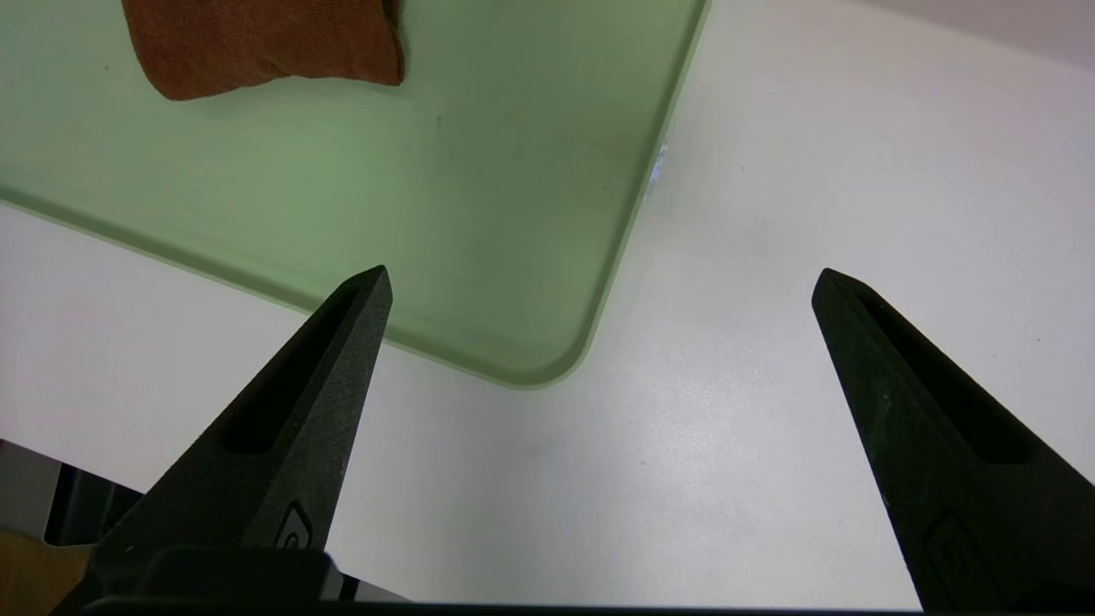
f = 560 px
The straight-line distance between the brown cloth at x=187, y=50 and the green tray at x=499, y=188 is 0.150 metres.
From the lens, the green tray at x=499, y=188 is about 0.283 metres away.
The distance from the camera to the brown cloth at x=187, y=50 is 0.244 metres.
